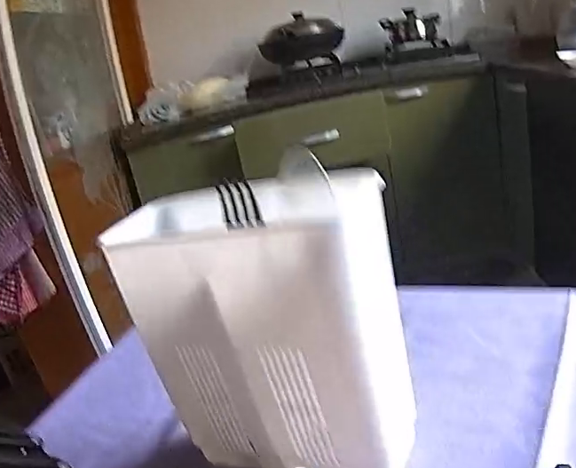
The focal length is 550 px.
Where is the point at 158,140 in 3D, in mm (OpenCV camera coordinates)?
(-451, -328, 1835)

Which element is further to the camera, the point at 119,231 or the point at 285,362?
the point at 119,231

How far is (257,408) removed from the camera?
0.916 ft

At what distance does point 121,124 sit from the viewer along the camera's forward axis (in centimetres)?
193.3

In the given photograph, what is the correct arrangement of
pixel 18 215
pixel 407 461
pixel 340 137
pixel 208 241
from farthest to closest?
1. pixel 340 137
2. pixel 18 215
3. pixel 407 461
4. pixel 208 241

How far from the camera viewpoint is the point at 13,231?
50.88 inches

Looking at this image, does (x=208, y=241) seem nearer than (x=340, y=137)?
Yes

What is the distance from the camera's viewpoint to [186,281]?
10.15 inches

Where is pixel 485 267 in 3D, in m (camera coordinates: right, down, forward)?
(0.721, 0.114, 1.923)

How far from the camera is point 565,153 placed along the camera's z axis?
128.5 cm

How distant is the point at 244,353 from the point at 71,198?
134.1 centimetres

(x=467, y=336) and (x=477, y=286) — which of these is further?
(x=477, y=286)

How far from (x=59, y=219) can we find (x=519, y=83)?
1.322m

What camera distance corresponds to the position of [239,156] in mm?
1749

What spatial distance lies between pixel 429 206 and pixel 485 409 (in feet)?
5.387

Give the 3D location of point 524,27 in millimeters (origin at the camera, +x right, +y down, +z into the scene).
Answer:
(962, -951, 2131)

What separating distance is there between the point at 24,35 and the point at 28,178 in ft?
1.353

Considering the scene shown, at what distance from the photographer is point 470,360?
35.1cm

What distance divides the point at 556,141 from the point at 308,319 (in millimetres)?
1339

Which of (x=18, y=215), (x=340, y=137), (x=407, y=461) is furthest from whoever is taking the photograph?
(x=340, y=137)

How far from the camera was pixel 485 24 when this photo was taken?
85.76 inches

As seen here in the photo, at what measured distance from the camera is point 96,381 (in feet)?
1.563

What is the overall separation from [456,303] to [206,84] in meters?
1.773
